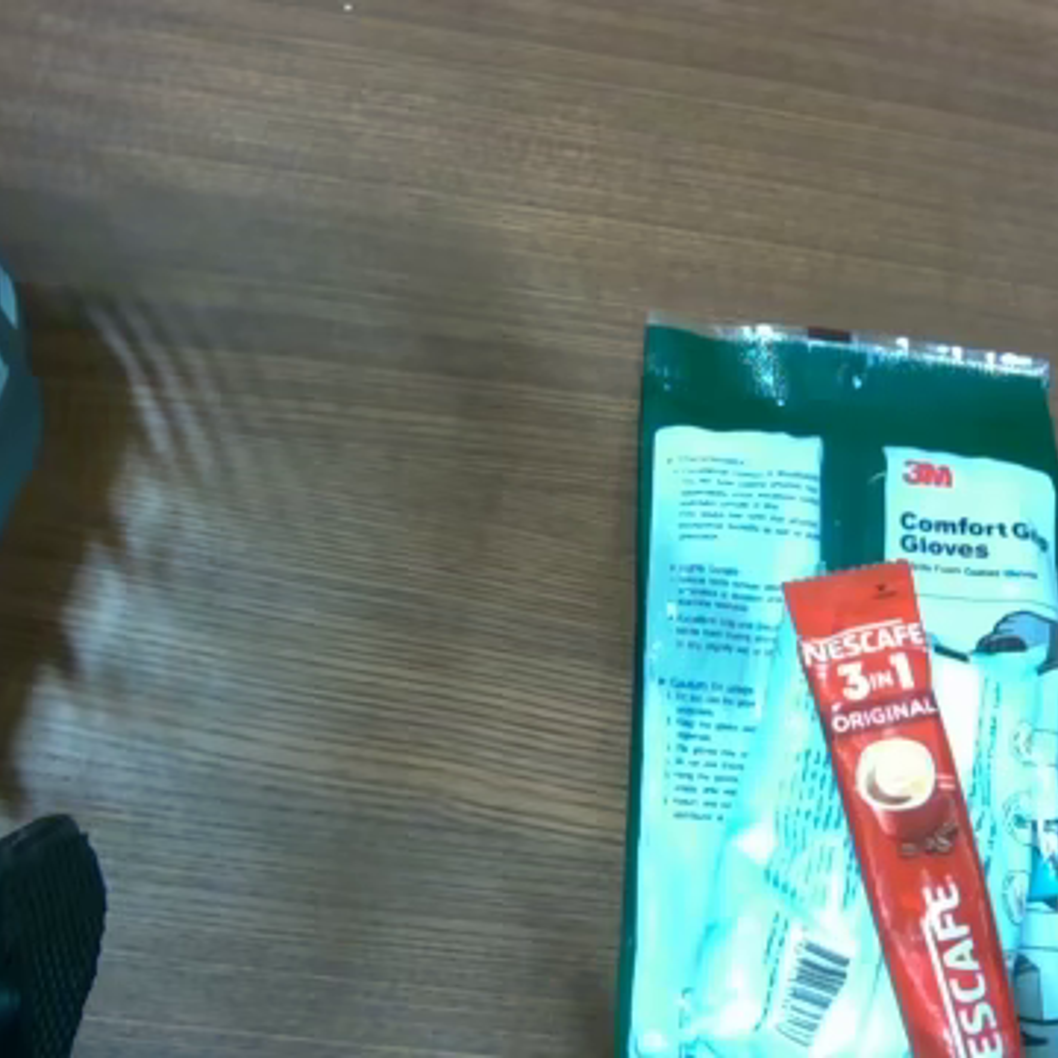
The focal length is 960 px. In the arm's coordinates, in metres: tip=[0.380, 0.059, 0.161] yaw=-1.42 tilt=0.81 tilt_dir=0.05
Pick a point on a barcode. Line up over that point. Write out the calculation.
Barcode: pixel (821, 968)
Going straight down, the gripper lands at: (533, 875)
Gap right in the image: about 0.067 m
Gap up in the image: about -0.020 m
Image right, in the arm's axes = (cos(yaw), sin(yaw)) = (cos(-1.42), sin(-1.42)) = (0.150, -0.989)
Image up, in the arm's axes = (-sin(yaw), cos(yaw)) = (0.989, 0.150)
Move = gap right * image right + gap up * image up = 0.067 * (0.150, -0.989) + (-0.020) * (0.989, 0.150) = (-0.010, -0.069) m
Target = tip + move = (0.380, 0.059) + (-0.010, -0.069) = (0.370, -0.010) m
Length of the move = sqrt((-0.010)^2 + (-0.069)^2) = 0.070 m
Lined up before moving (within 0.02 m)? 0.070 >= 0.02, so no
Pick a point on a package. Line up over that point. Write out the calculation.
Package: pixel (847, 454)
Going straight down, the gripper lands at: (533, 875)
Gap right in the image: about 0.092 m
Gap up in the image: about 0.122 m
Image right, in the arm's axes = (cos(yaw), sin(yaw)) = (cos(-1.42), sin(-1.42)) = (0.150, -0.989)
Image up, in the arm's axes = (-sin(yaw), cos(yaw)) = (0.989, 0.150)
Move = gap right * image right + gap up * image up = 0.092 * (0.150, -0.989) + 0.122 * (0.989, 0.150) = (0.134, -0.073) m
Target = tip + move = (0.380, 0.059) + (0.134, -0.073) = (0.514, -0.014) m
Length of the move = sqrt(0.134^2 + (-0.073)^2) = 0.153 m
Lined up before moving (within 0.02 m)? 0.153 >= 0.02, so no
